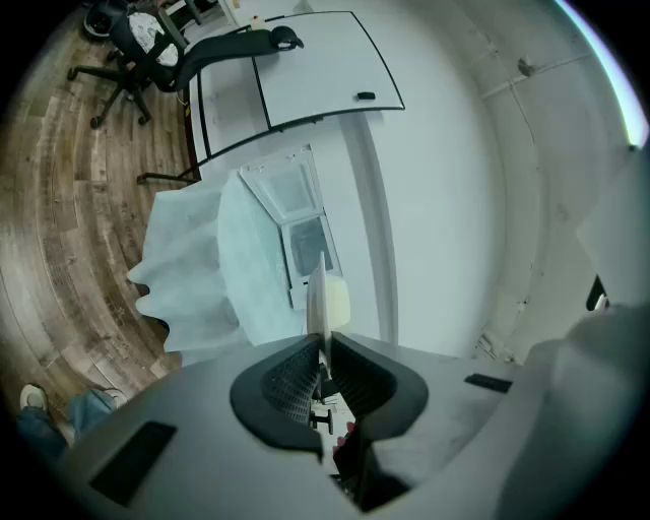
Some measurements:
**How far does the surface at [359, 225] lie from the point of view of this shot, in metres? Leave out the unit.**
1.263

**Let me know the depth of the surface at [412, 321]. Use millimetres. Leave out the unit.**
1481

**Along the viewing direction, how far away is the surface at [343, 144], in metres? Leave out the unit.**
1.021

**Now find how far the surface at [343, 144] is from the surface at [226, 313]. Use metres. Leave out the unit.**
1.297

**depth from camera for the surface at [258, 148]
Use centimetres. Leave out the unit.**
97.8

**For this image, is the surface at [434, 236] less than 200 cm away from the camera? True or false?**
true

